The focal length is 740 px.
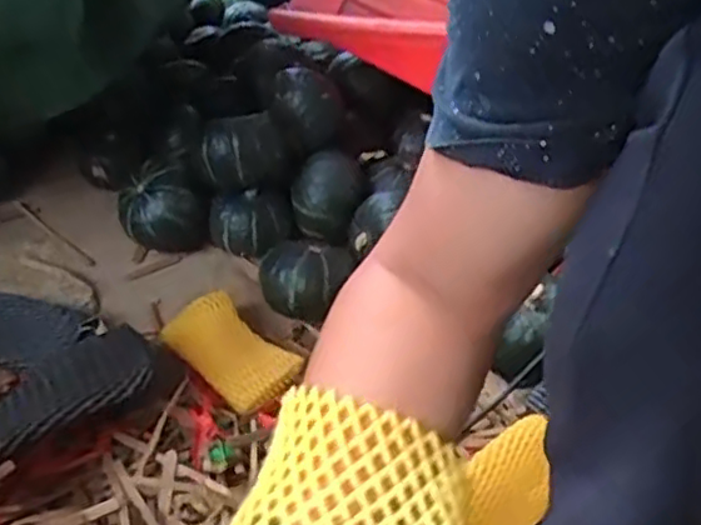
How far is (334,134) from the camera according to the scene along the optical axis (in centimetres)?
77.6

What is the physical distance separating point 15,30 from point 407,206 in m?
0.387

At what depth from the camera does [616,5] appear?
0.210m

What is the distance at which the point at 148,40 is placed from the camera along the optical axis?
0.783 meters

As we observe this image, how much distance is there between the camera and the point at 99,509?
1.618 feet

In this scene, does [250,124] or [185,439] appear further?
[250,124]

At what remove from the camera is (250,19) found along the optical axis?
1024 millimetres

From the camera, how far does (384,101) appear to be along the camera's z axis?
32.57 inches

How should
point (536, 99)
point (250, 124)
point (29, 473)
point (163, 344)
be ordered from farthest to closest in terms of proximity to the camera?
1. point (250, 124)
2. point (163, 344)
3. point (29, 473)
4. point (536, 99)

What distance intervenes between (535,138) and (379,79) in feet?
2.065

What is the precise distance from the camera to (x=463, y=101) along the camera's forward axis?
0.962 feet

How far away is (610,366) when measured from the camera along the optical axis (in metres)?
0.231

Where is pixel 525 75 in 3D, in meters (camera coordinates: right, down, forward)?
(0.059, -0.063, 0.250)

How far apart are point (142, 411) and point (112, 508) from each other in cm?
8.7

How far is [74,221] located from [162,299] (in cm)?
13.3

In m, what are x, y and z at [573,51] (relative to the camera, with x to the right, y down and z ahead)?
(0.069, -0.065, 0.230)

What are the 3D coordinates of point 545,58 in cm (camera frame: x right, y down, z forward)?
(6.2, -6.6, 23.9)

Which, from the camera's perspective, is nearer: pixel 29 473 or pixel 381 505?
pixel 381 505

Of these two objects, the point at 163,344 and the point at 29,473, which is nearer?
the point at 29,473

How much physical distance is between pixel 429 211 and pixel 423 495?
0.443ft

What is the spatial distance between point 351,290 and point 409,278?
0.132ft

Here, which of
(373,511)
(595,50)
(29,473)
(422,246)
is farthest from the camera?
(29,473)

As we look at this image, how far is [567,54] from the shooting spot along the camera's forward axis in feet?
0.762
